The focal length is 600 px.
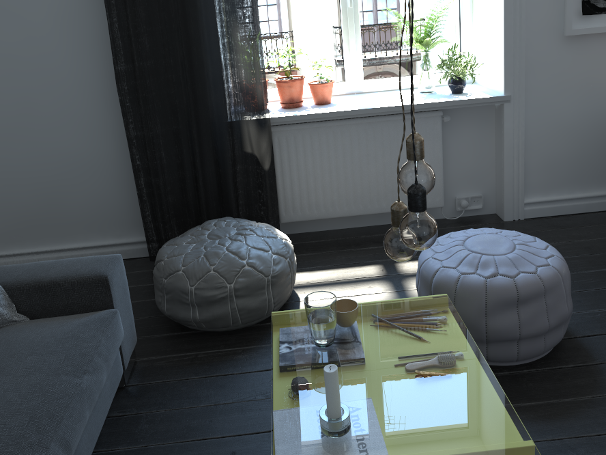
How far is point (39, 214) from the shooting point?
3502mm

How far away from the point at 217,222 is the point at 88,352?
1.08 meters

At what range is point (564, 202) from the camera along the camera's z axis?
11.9 ft

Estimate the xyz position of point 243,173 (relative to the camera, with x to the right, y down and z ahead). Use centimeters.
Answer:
(-33, -30, 335)

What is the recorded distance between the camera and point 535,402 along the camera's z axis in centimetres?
218

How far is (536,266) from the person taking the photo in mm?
2313

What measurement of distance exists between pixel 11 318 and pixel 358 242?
6.25ft

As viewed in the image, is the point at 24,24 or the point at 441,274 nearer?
the point at 441,274

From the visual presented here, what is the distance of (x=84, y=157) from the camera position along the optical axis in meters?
3.39

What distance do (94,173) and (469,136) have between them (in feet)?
7.26

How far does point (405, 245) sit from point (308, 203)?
7.66ft

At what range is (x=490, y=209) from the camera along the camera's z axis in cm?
375

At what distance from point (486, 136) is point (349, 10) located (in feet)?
3.75

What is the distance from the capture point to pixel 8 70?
3188 mm

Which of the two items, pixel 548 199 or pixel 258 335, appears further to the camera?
pixel 548 199

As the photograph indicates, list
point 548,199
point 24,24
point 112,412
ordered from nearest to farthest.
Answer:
point 112,412 → point 24,24 → point 548,199

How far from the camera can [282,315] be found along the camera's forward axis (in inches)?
464

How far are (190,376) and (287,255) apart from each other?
679 mm

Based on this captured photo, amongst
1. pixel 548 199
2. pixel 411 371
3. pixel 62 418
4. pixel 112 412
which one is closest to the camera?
pixel 62 418

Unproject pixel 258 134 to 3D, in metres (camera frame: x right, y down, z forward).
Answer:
(-0.24, -0.50, 3.24)

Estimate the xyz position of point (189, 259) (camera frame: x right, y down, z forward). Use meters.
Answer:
(-0.50, 0.14, 2.71)

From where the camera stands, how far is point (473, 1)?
362 centimetres
